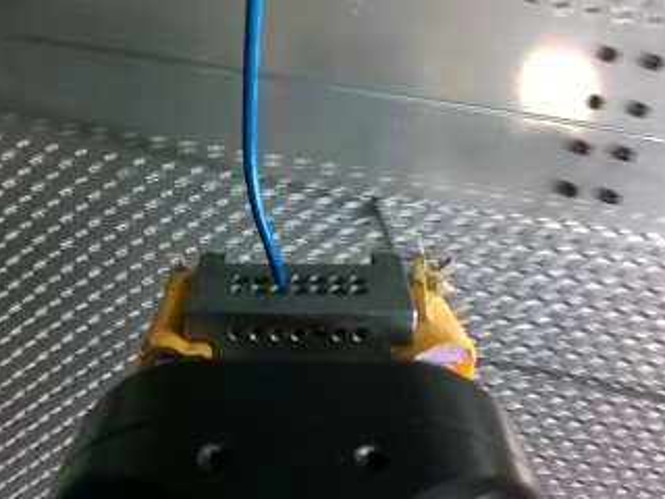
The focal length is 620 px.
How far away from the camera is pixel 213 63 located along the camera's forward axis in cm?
43.5

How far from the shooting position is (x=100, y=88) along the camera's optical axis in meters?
0.44

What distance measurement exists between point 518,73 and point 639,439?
0.33m

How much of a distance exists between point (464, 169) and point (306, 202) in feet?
0.39

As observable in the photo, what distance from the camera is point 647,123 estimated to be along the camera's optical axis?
0.45m

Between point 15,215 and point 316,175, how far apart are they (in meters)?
0.23

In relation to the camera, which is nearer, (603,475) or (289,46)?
(289,46)

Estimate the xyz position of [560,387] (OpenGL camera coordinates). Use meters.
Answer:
(0.189, -0.115, -0.528)

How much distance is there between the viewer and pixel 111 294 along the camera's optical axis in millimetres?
494

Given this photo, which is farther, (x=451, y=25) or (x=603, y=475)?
(x=603, y=475)

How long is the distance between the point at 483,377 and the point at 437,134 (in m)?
0.21

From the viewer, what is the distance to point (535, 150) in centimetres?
45.9

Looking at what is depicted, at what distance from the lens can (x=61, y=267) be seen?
19.13 inches

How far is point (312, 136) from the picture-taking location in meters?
0.45

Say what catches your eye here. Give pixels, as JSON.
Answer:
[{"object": "blue cable", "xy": [250, 125]}, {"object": "dark grey connector", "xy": [296, 287]}]

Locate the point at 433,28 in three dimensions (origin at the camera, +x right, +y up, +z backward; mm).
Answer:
(67, 149, -430)

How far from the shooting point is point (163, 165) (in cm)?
45.9
